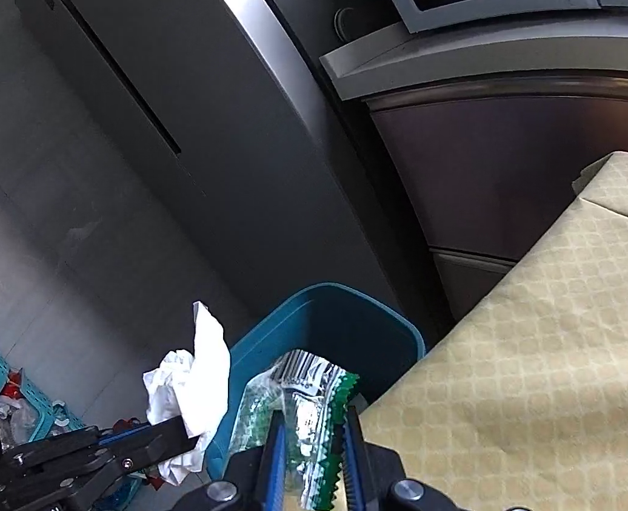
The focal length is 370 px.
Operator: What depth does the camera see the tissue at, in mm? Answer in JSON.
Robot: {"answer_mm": 162}
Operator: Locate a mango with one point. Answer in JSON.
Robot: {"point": null}
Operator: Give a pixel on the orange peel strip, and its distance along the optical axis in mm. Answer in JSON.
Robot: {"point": null, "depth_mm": null}
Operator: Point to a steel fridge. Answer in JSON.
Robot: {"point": [162, 110]}
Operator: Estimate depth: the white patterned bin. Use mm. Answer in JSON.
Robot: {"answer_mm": null}
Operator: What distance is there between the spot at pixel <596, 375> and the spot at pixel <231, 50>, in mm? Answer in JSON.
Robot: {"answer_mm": 619}
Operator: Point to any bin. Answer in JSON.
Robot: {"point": [356, 323]}
